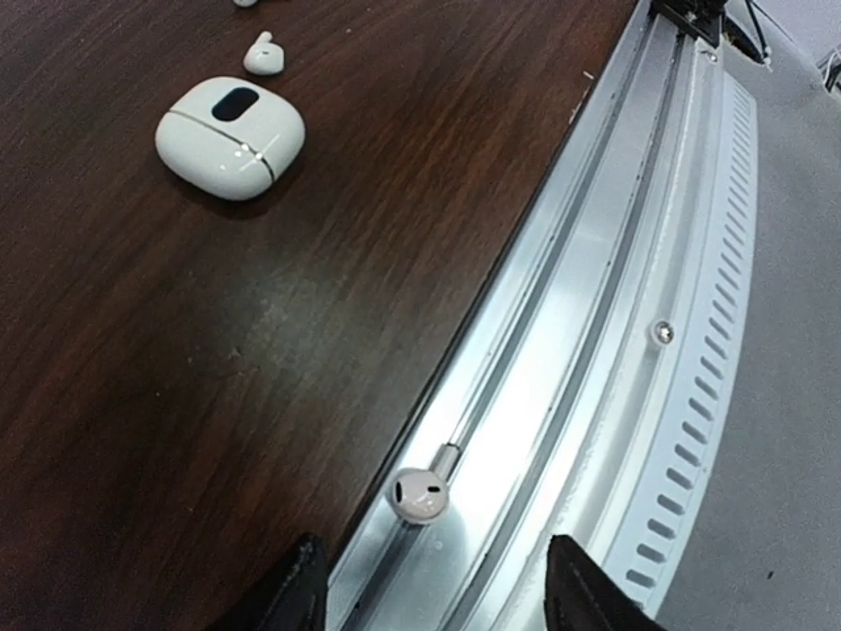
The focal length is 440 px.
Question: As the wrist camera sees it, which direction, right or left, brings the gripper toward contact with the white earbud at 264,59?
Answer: left

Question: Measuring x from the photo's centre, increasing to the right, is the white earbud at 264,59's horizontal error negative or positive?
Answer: negative

